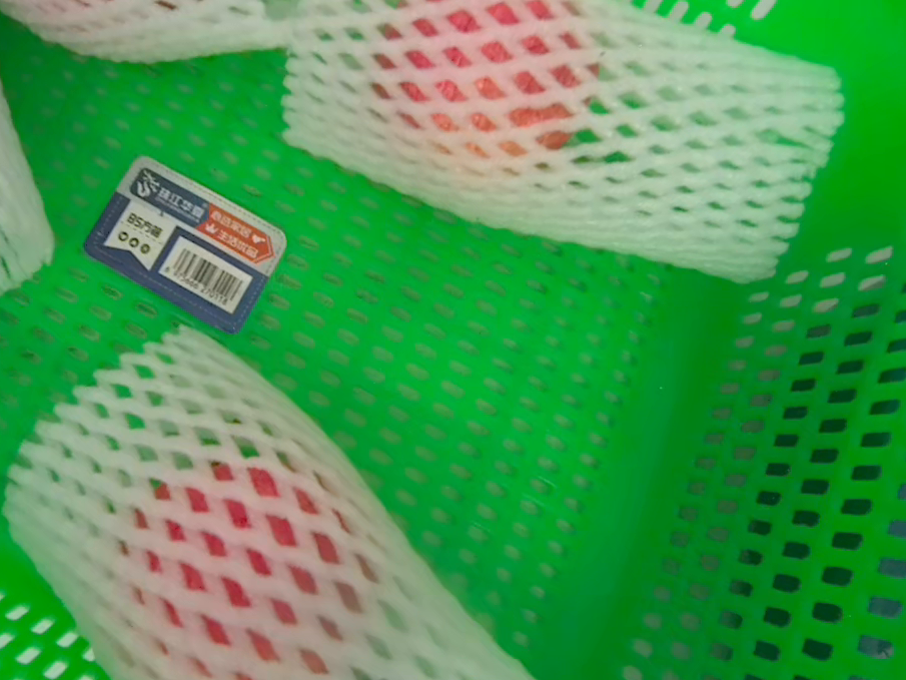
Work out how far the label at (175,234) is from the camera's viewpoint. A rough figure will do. Roughly 21 cm.
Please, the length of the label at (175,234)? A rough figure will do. I make the label at (175,234) about 5 cm.
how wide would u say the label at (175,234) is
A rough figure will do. Somewhere near 3 cm.
